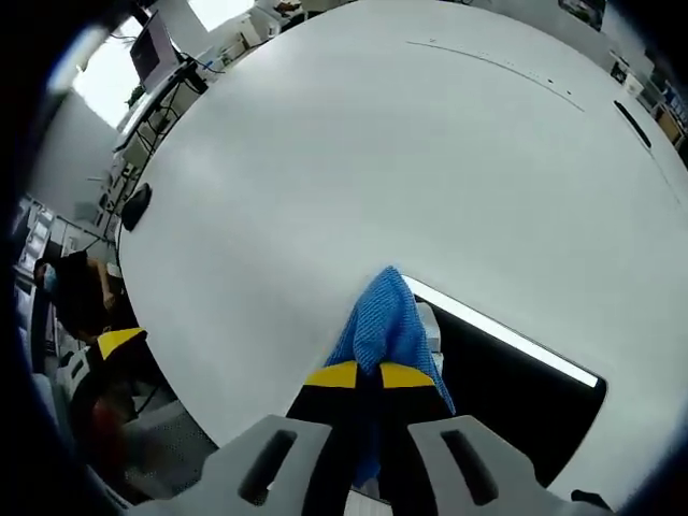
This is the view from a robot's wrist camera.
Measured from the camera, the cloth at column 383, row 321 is 10.7 cm away.
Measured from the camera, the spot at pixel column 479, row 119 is 17.1 cm away.
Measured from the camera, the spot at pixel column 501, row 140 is 16.0 cm away.
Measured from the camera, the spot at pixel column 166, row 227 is 22.3 cm away.
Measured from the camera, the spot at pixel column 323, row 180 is 18.2 cm away.
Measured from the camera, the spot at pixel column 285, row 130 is 21.4 cm away.
